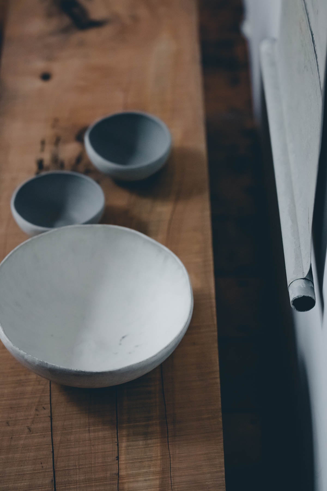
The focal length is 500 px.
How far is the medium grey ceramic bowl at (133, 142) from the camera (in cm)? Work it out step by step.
Opposite edges: (84, 146), (171, 146)
Physical span ≈ 20.3 cm
Apparent span = 171 − 84 = 87 px
Depth = focal length × physical span / apparent span = 500 × 20.3 / 87 = 116.7 cm
